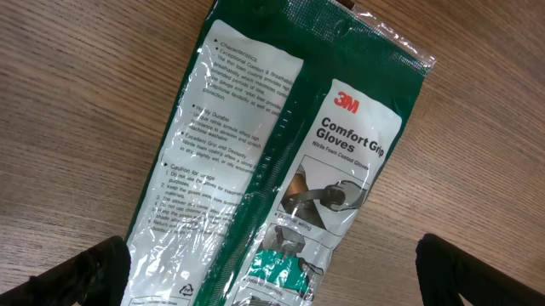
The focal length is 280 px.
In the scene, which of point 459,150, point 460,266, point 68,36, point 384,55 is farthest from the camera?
point 459,150

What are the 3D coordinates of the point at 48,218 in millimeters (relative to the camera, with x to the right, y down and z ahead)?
(-121, 35, 147)

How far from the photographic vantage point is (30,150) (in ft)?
0.454

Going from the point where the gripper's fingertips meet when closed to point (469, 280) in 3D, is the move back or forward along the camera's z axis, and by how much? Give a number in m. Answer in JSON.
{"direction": "back", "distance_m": 0.030}

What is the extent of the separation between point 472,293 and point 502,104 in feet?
0.686

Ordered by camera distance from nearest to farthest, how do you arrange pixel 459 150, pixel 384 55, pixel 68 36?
pixel 68 36 < pixel 384 55 < pixel 459 150

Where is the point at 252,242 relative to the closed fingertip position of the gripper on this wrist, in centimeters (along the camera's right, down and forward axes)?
(-1.2, 2.1, 7.3)

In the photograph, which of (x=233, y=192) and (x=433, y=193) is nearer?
(x=233, y=192)

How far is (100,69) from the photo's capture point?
139mm

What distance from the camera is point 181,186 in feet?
0.483

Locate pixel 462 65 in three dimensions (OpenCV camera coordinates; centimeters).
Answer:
(13.5, -6.3, 19.4)

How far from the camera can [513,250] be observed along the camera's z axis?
0.253 meters

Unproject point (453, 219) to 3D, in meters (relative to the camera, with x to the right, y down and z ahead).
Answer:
(0.148, 0.054, 0.224)

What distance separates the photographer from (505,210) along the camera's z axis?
23.8 centimetres

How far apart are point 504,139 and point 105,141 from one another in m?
0.285

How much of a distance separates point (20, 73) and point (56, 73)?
0.015 meters

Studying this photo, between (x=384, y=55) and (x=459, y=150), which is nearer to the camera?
(x=384, y=55)

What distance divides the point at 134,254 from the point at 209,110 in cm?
8.7

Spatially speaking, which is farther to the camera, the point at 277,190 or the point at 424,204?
the point at 424,204

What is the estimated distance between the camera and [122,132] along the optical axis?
148 mm

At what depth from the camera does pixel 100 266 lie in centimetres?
7.5

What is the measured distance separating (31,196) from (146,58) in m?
0.094

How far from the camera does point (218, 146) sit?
0.486 ft

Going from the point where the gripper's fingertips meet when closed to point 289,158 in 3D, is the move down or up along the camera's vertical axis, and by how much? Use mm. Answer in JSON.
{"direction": "up", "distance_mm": 31}

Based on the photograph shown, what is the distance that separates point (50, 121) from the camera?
0.453 ft

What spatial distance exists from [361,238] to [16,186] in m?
0.212

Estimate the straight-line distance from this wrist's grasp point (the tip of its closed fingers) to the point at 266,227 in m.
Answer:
0.074
